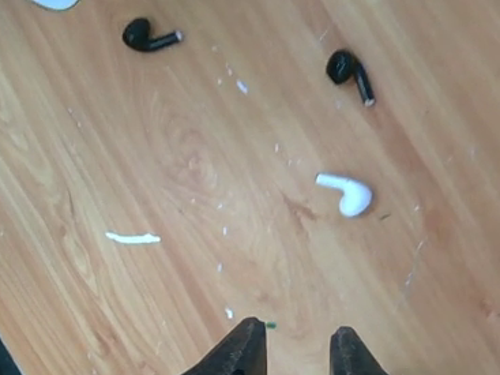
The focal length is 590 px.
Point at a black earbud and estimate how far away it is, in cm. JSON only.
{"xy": [344, 66], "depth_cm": 30.2}
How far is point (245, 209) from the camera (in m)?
0.328
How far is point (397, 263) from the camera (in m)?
0.316
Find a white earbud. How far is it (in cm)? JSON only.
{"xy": [356, 191], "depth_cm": 30.4}
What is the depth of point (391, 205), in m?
0.314
